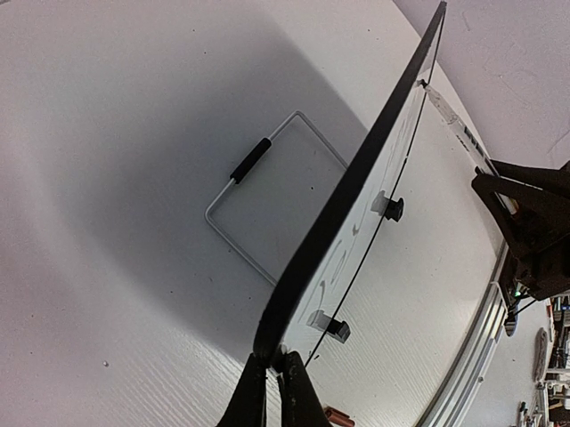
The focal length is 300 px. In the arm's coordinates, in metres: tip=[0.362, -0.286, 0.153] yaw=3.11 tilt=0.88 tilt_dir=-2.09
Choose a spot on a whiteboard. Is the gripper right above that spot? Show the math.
Whiteboard: at (356, 182)
Going straight down, the gripper lands at: (186, 324)
Gap right in the image ≈ -0.001 m
Gap up in the image ≈ 0.048 m
Image right, in the arm's axes = (cos(yaw), sin(yaw)) = (cos(3.11), sin(3.11)) = (-1.000, 0.032)
Image up, in the arm's axes = (-sin(yaw), cos(yaw)) = (-0.032, -1.000)
Move = gap right × image right + gap up × image up = -0.001 × (-1.000, 0.032) + 0.048 × (-0.032, -1.000) = (-0.001, -0.048) m
New position = tip + move = (0.362, -0.286) + (-0.001, -0.048) = (0.361, -0.334) m
Distance to move = √((-0.001)² + (-0.048)²) = 0.048 m
Lined up (within 0.02 m)? 0.048 ≥ 0.02, so no
